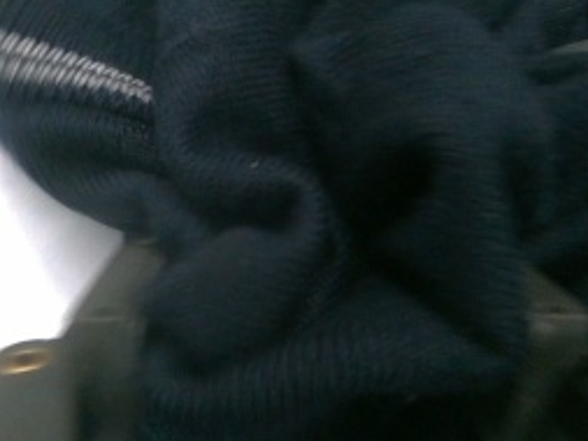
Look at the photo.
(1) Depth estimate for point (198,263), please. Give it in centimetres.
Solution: It's roughly 8.2 cm from the lens.
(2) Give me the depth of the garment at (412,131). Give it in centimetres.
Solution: Roughly 8.1 cm from the viewpoint.
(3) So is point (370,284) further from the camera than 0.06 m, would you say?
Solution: Yep
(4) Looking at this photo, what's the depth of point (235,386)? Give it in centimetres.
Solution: 7.4 cm from the camera.
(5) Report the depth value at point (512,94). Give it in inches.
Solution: That's 3.4 in.
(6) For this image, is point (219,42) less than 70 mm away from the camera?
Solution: Nope
